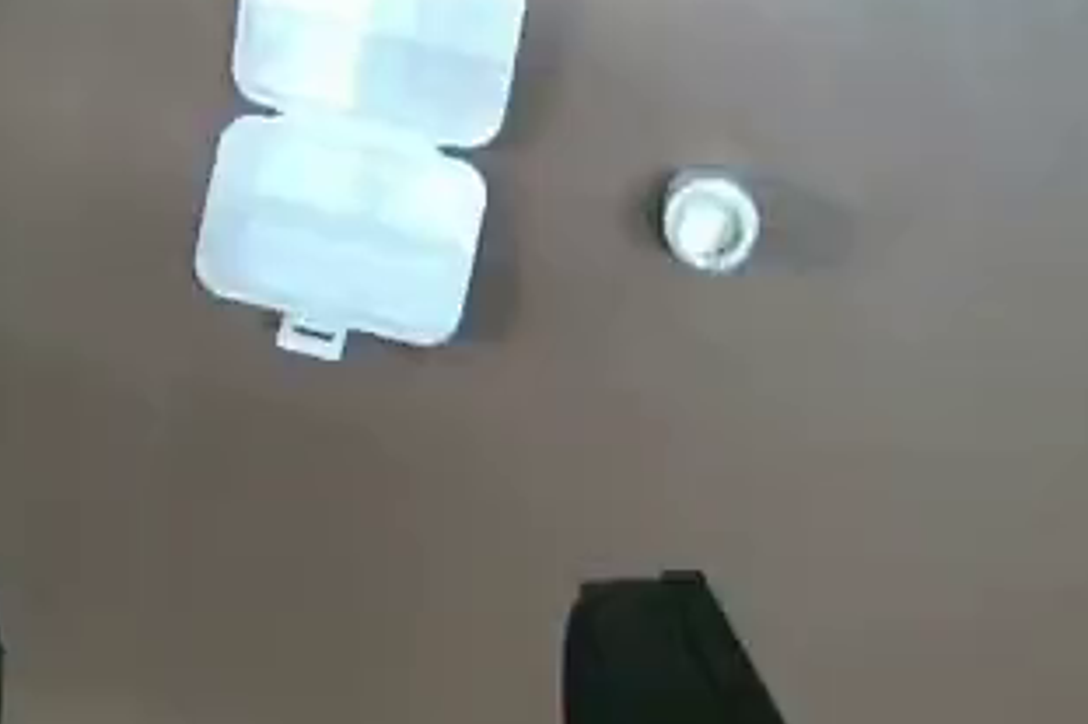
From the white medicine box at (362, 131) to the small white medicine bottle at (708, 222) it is 13.8 cm.
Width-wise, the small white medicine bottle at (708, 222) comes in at 3.5 cm.
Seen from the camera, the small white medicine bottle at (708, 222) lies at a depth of 48.7 cm.
